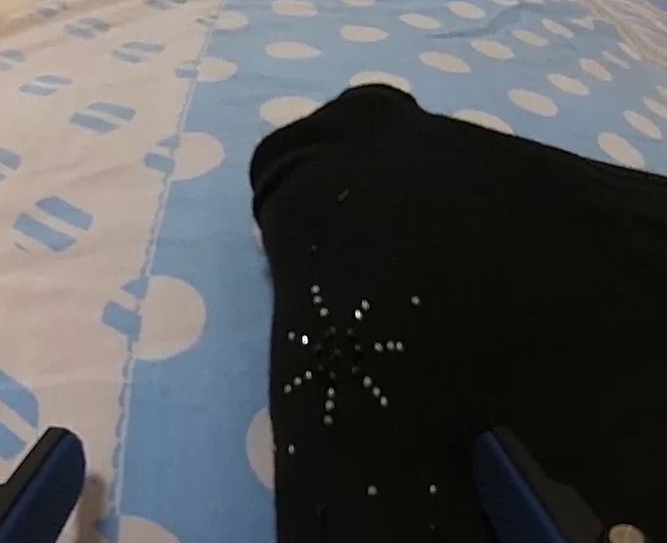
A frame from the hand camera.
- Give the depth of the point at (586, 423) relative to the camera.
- Roughly 4.6 in from the viewpoint.
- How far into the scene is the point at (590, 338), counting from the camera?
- About 5.1 in from the camera.
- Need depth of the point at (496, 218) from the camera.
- 5.5 in or so.
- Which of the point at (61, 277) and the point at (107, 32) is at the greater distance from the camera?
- The point at (107, 32).
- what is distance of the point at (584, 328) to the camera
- Approximately 5.1 in.
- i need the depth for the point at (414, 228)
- Roughly 5.3 in.
